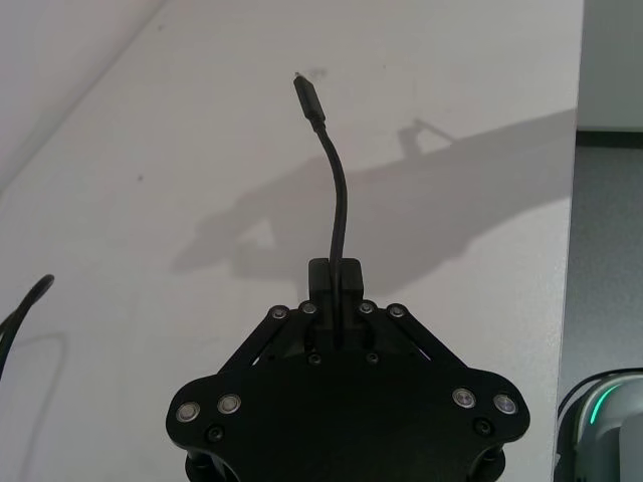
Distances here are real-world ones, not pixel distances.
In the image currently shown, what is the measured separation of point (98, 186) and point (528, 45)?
16.64 inches

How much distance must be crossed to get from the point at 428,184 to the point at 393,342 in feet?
0.589

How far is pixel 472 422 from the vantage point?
97 millimetres

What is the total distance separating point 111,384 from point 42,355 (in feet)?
0.224

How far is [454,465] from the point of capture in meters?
0.087

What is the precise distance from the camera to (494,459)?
9.8 centimetres

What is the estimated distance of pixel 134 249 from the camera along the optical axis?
0.324m

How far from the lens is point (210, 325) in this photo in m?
0.271

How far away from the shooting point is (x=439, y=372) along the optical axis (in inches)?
4.33

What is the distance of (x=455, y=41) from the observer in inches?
14.97

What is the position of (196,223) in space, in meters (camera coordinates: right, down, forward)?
(-0.104, -0.009, 0.326)

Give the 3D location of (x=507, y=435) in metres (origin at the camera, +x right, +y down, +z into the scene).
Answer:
(0.044, 0.048, 0.094)

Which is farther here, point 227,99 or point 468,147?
point 227,99

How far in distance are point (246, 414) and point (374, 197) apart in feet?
0.717

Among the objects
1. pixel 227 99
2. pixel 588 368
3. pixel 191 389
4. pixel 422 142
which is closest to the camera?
pixel 191 389

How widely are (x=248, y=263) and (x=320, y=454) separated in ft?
0.697

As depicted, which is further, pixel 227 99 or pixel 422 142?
pixel 227 99

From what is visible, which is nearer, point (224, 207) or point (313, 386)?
point (313, 386)

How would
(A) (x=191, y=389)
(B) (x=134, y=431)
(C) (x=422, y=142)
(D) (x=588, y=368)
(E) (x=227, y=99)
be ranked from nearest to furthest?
(A) (x=191, y=389) → (B) (x=134, y=431) → (C) (x=422, y=142) → (E) (x=227, y=99) → (D) (x=588, y=368)

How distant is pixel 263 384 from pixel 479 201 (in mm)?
218

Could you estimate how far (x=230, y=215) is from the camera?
12.71 inches

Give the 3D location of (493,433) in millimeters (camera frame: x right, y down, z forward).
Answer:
(41, 48, 95)

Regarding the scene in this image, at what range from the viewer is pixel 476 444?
0.301ft
